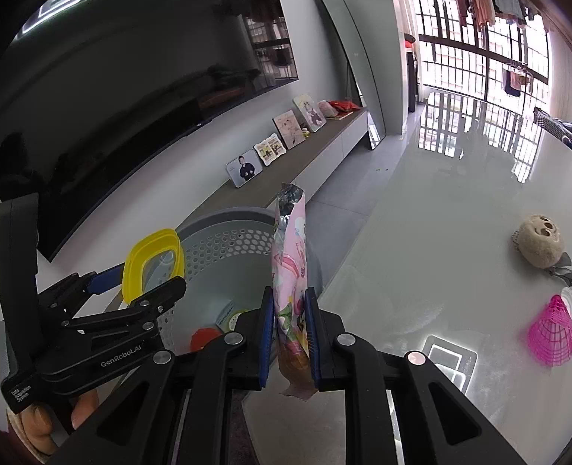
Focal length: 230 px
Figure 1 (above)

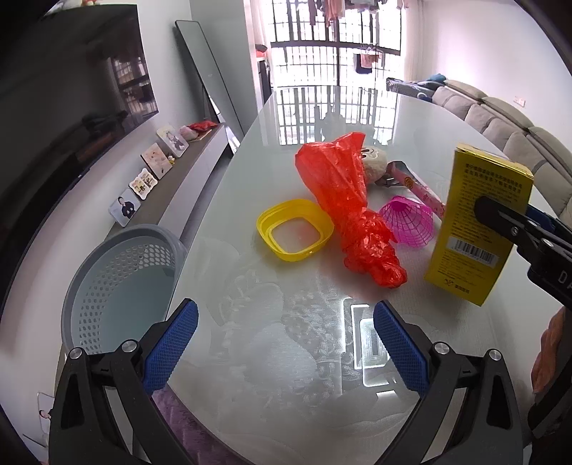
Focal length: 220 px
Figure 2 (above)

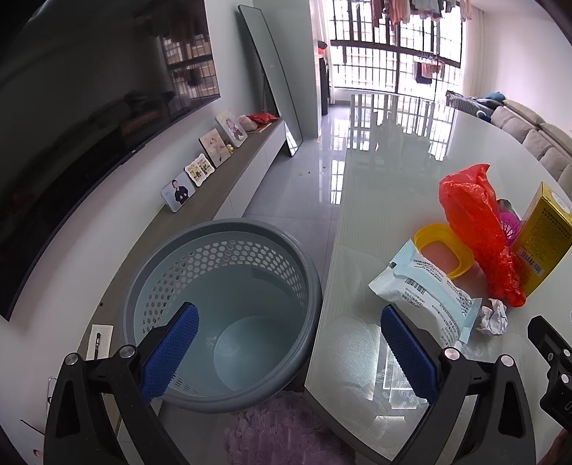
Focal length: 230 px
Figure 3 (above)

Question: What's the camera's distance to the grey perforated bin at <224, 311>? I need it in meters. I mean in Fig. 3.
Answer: The camera is 0.420 m from the grey perforated bin at <224, 311>.

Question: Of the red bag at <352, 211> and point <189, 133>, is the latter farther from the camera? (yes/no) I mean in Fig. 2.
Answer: yes

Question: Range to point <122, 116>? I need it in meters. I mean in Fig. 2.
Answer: The depth is 0.718 m.

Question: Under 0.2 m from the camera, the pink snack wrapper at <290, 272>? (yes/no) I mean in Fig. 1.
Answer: yes

